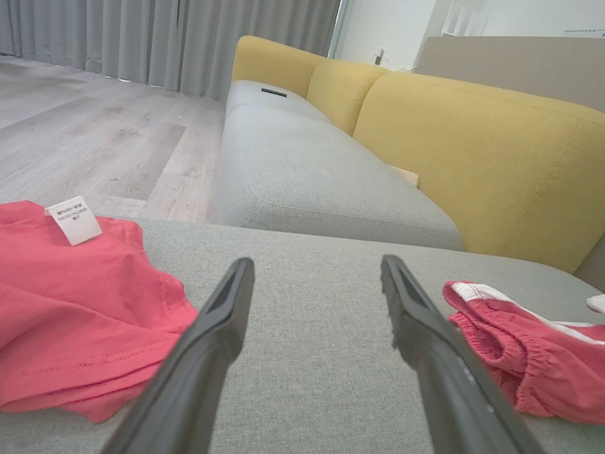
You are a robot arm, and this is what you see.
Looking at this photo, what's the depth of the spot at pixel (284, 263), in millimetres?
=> Roughly 368mm.
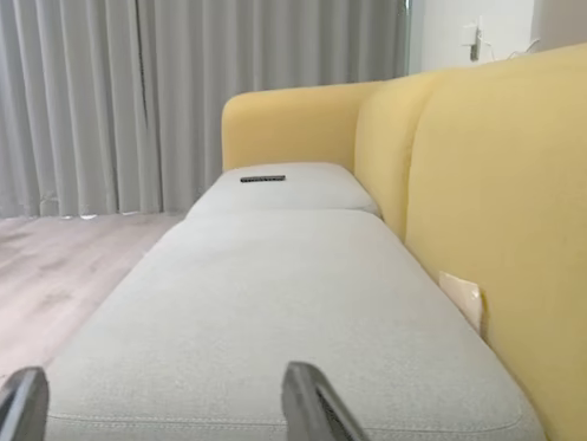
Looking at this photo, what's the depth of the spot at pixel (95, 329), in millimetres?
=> Roughly 757mm.
